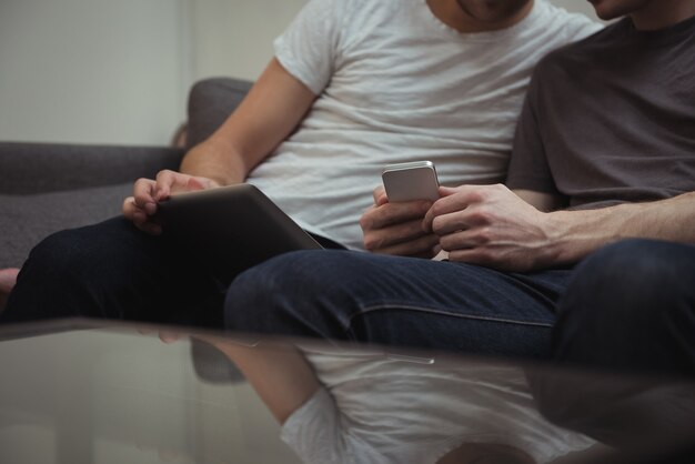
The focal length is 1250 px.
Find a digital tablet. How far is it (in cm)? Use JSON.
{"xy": [231, 228], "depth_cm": 144.0}
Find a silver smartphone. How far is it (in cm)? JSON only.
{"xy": [411, 181], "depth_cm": 137.9}
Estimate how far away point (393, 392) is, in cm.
98.9
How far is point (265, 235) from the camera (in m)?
1.418
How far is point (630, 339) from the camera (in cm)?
112.5
